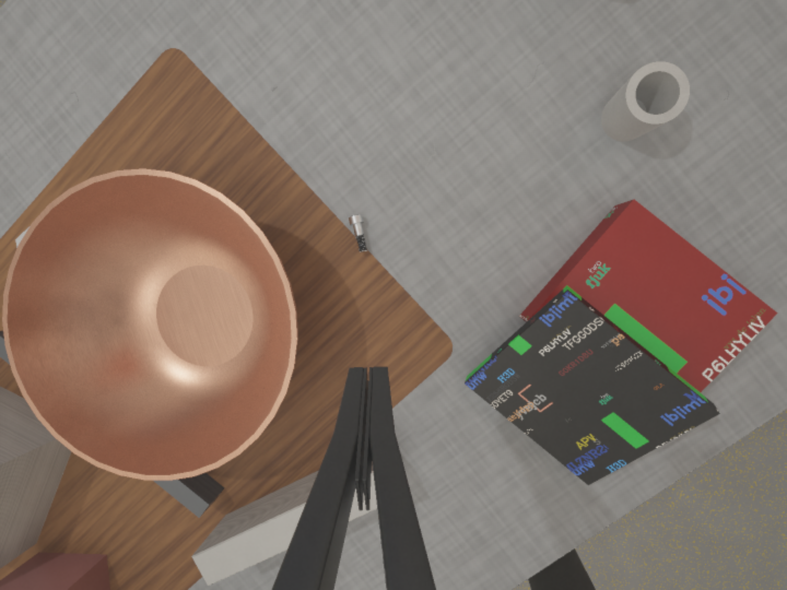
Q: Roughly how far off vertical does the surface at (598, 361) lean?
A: 66°
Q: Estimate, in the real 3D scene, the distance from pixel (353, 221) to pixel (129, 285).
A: 16.0 cm
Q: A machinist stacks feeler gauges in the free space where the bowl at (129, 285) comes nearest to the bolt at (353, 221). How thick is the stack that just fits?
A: 5.1 cm
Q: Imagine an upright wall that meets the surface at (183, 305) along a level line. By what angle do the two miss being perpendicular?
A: 0°
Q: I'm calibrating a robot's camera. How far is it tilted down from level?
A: 83°
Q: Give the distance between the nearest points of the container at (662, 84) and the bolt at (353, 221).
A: 15.8 cm
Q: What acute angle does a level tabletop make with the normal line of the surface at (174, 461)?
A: 17°
